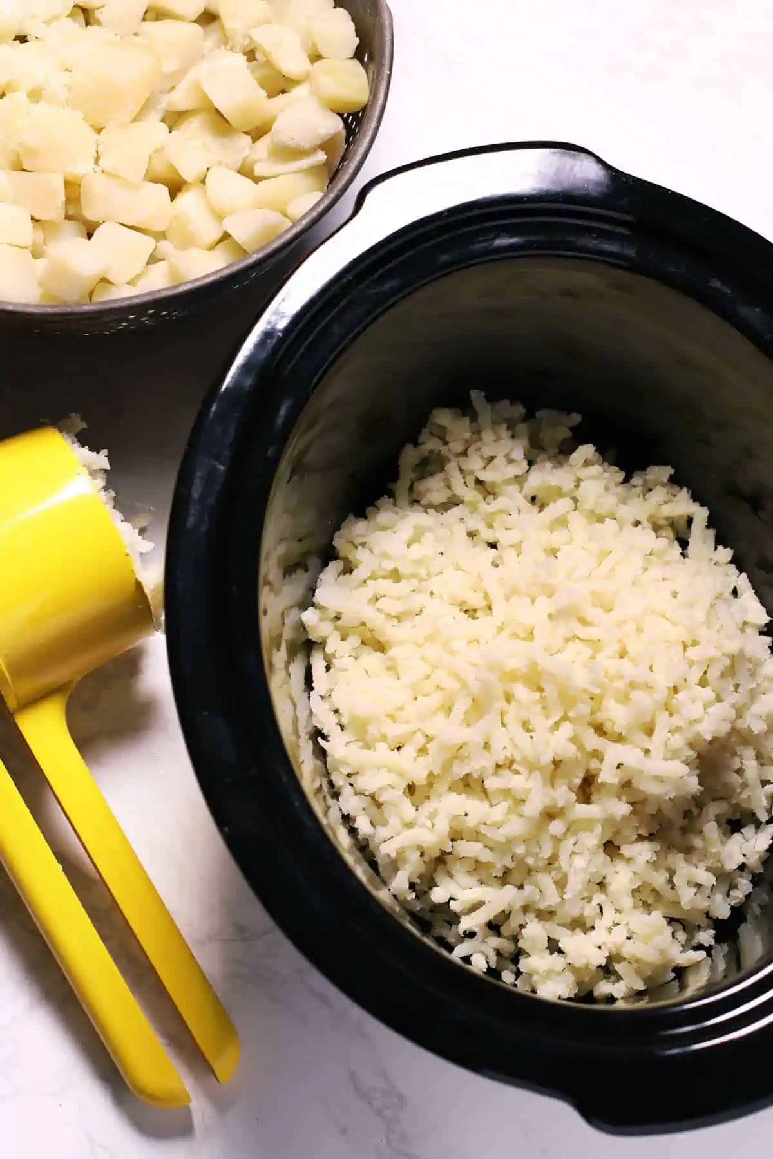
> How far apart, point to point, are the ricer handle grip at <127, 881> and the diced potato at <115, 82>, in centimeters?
30.3
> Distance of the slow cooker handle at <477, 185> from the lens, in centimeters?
55.7
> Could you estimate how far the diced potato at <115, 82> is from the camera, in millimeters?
638
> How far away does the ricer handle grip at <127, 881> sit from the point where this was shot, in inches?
24.3
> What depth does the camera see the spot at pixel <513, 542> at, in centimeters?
59.9
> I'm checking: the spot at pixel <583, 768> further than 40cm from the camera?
yes
